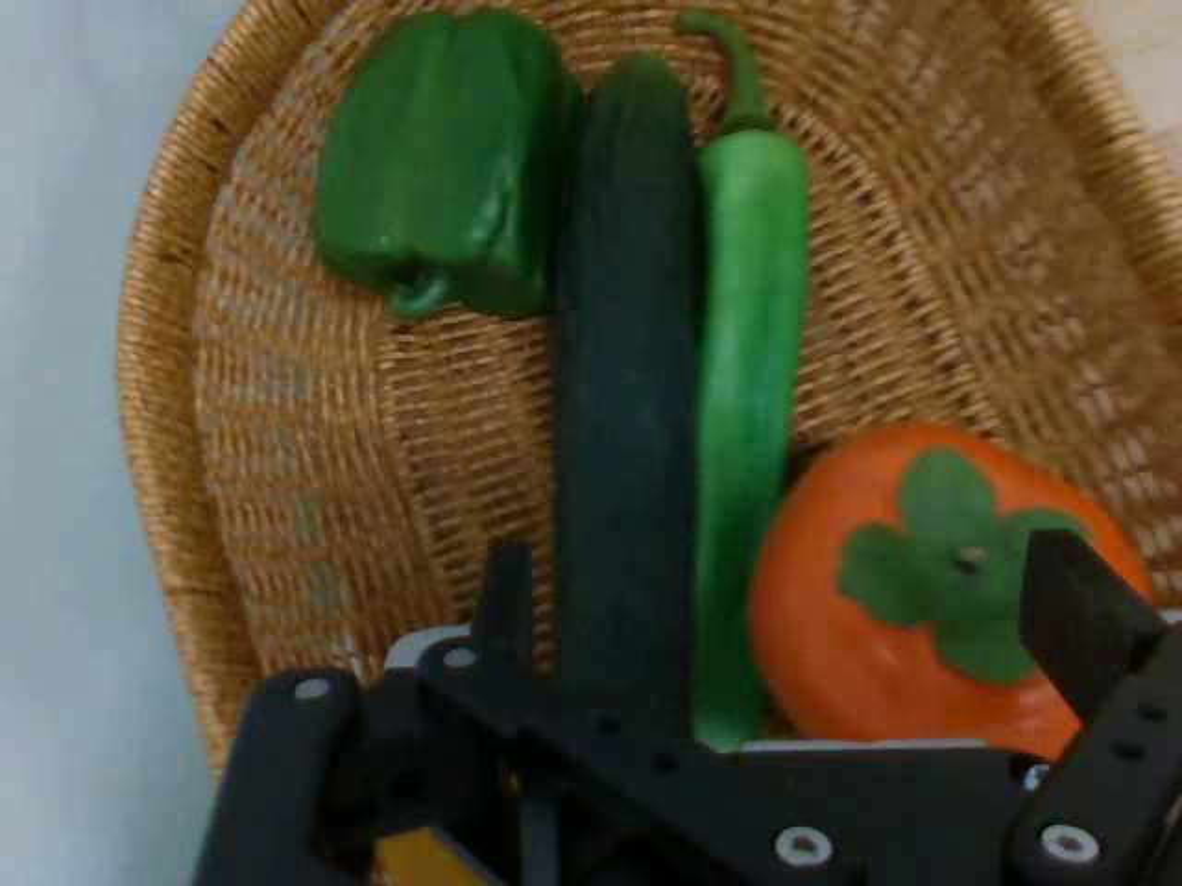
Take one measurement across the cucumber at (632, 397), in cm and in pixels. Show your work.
Physical span ≈ 3.4 cm
Edges: (558, 397), (695, 397)
Span in pixels = 695 − 558 = 137 px
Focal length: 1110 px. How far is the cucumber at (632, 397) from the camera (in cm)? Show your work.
Depth = focal length × physical span / span in pixels = 1110 × 3.4 / 137 = 27.5 cm
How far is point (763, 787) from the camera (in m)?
0.103
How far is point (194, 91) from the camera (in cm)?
30.6
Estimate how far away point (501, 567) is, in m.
0.166
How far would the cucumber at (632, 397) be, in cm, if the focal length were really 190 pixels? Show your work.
Depth = focal length × physical span / span in pixels = 190 × 3.4 / 137 = 4.7 cm
